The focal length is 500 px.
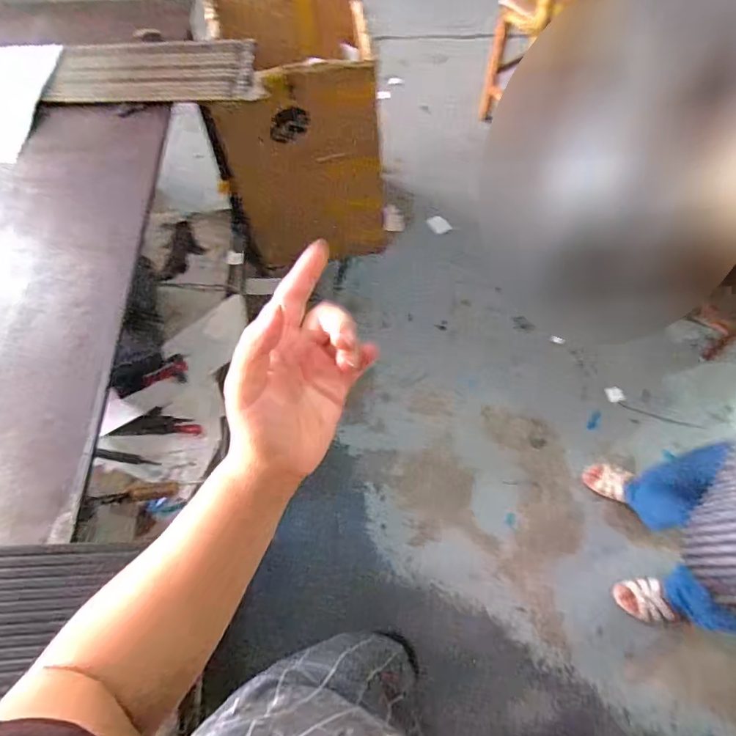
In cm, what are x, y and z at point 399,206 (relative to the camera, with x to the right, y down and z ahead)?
(11.1, -56.3, 173.3)

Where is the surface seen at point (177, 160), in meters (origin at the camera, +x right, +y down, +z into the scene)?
(-0.734, -0.796, 1.914)

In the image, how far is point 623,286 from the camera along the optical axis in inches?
63.85

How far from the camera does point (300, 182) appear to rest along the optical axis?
1.384 metres

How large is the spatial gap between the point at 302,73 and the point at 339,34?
0.444m

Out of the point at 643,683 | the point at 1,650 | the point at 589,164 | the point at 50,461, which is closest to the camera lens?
the point at 1,650

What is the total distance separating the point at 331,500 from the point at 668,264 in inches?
49.02

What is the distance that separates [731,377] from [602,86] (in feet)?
3.122

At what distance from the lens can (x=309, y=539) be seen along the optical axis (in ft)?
3.996

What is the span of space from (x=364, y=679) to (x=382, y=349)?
3.604 ft

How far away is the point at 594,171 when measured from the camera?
5.184ft

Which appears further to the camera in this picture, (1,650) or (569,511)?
(569,511)

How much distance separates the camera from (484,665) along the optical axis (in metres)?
1.127

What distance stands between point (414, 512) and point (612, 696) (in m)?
0.574

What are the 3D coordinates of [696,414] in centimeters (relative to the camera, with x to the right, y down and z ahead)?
(87.2, 12.4, 132.3)

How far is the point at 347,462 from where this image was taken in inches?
51.49

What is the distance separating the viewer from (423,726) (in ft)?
3.502

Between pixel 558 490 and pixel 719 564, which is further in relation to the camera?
pixel 558 490

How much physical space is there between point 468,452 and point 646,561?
1.637 ft

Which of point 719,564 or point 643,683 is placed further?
point 643,683

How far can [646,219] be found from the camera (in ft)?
5.056

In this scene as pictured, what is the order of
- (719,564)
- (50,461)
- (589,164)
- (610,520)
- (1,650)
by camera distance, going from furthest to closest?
(589,164) > (610,520) > (719,564) > (50,461) > (1,650)

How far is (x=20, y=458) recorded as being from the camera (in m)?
0.585
